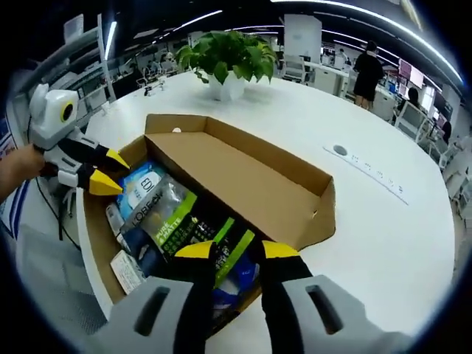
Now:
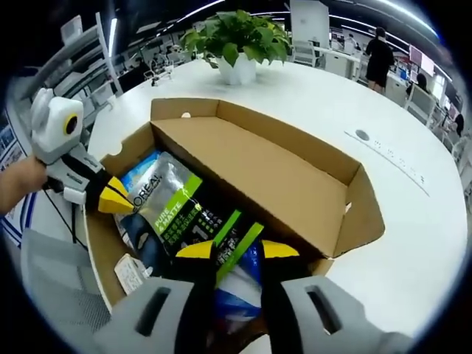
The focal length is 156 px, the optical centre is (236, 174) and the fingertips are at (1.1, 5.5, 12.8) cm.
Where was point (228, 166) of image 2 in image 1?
[212, 176]
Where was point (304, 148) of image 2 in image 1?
[281, 164]
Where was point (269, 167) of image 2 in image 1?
[247, 180]
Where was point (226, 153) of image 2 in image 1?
[211, 167]
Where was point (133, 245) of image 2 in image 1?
[130, 250]
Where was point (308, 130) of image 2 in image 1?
[284, 148]
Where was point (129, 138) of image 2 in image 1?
[124, 148]
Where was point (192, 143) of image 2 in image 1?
[182, 158]
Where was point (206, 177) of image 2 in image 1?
[192, 187]
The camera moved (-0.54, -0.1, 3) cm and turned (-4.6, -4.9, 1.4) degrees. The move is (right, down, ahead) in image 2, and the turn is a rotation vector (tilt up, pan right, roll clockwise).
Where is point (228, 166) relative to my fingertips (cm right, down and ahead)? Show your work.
In image 1: (212, 176)
Lens distortion: small
Corrected for the turn = (212, 176) rotated by (4.6, 4.9, -1.4) degrees = (225, 164)
Shift in x = 225 - 228 = -3 px, too small to triangulate
Depth by eye ≈ 14.5 cm
Right of the camera = (x - centre x) × depth / focal length = (228 - 236) × 14.5 / 156 = -0.7 cm
Down from the camera = (y - centre y) × depth / focal length = (166 - 174) × 14.5 / 156 = -0.7 cm
From the fingertips = (right, down, depth) - fingertips = (-0.7, -0.7, 14.5) - (1.1, 5.5, 12.8) = (-1.8, -6.2, 1.7) cm
Between the fingers? no
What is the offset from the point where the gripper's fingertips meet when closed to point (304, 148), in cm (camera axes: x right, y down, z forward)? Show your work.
In image 1: (281, 164)
Lens distortion: small
Corrected for the turn = (281, 164) rotated by (4.6, 4.9, -1.4) degrees = (296, 150)
Shift in x = 296 - 304 = -8 px, too small to triangulate
Depth by eye ≈ 21.9 cm
Right of the camera ≈ 10.3 cm
Down from the camera ≈ -3.9 cm
From the fingertips = (right, down, depth) - fingertips = (10.3, -3.9, 21.9) - (1.1, 5.5, 12.8) = (9.2, -9.4, 9.1) cm
Between the fingers? no
